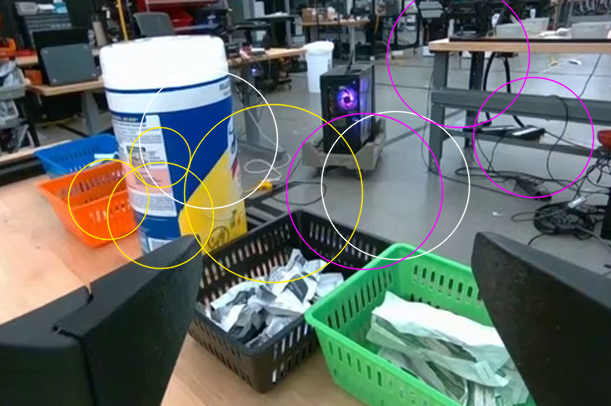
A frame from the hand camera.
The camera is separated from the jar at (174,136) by 35 centimetres.
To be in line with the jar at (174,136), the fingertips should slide 11 centimetres to the left.
